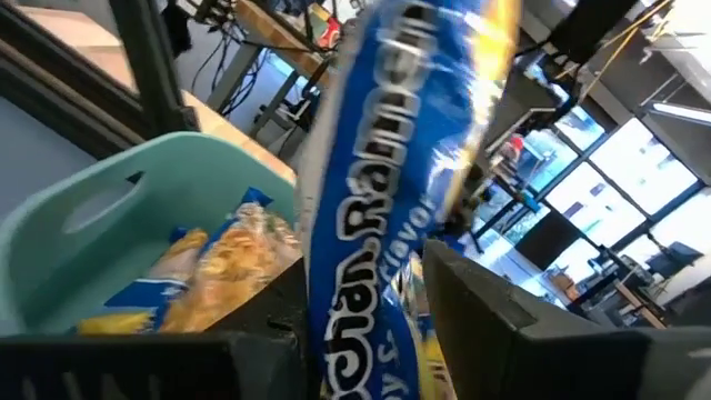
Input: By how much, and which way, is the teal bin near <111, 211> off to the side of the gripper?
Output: Left 111 millimeters
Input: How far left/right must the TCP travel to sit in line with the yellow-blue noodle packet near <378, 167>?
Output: Left 6 millimeters
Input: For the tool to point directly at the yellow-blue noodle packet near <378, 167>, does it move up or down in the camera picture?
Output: Up
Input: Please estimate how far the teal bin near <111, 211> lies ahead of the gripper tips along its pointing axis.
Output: 44 millimeters
